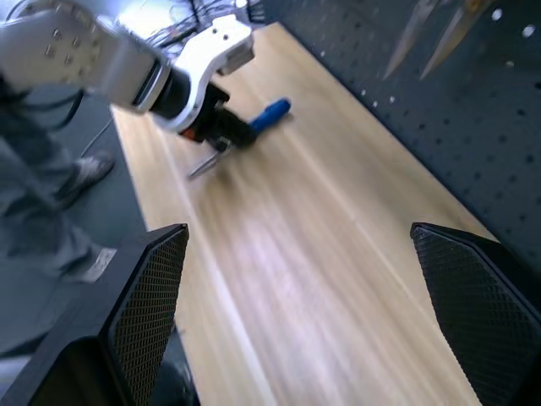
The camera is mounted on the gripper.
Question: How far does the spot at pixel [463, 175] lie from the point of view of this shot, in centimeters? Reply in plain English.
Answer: The distance between the lens and the spot at pixel [463, 175] is 32.1 cm.

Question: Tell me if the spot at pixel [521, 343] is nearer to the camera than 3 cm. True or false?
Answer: False

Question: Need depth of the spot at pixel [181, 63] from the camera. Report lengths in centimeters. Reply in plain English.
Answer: The depth of the spot at pixel [181, 63] is 30.6 cm.

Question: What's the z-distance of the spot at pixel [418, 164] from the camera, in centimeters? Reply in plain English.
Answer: In this image, the depth of the spot at pixel [418, 164] is roughly 34.6 cm.

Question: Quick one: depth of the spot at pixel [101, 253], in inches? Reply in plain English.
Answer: The distance from the camera to the spot at pixel [101, 253] is 44.2 in.

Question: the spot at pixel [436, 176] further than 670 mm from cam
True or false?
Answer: False

